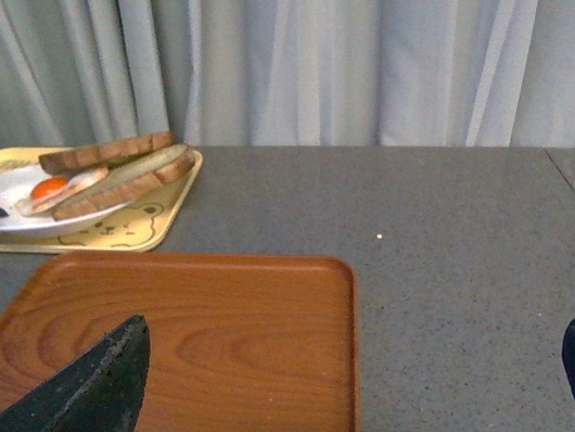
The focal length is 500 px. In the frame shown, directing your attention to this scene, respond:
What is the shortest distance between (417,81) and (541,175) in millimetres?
201

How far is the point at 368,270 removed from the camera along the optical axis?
48.1 centimetres

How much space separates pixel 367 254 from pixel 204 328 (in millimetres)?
179

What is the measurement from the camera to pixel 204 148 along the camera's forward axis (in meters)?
0.729

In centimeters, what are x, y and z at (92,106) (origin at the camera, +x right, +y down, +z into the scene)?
(-27.1, -15.3, 71.0)

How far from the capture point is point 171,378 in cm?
38.4

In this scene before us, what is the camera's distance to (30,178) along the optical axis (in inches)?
24.66

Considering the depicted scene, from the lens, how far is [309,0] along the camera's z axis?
0.598 meters

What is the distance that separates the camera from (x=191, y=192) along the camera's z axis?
0.627m

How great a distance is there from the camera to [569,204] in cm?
56.6

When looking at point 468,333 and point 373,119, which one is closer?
point 468,333

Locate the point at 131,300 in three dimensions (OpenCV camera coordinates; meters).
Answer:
(-0.142, 0.077, 0.462)

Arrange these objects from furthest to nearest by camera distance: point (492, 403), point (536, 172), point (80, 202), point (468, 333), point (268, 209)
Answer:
point (536, 172), point (268, 209), point (80, 202), point (468, 333), point (492, 403)

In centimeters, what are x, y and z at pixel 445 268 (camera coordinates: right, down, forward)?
(15.4, 5.1, 48.0)

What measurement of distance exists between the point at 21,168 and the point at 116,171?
0.531 feet

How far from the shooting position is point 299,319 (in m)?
0.431

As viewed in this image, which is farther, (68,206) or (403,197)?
(403,197)

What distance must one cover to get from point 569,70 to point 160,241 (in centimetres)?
53.5

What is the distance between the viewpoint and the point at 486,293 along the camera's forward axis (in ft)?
1.471

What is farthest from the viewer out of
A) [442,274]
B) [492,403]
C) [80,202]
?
[80,202]

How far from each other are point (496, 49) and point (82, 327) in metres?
0.545

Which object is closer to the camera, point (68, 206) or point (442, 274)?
point (442, 274)

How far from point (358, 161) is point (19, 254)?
16.57 inches
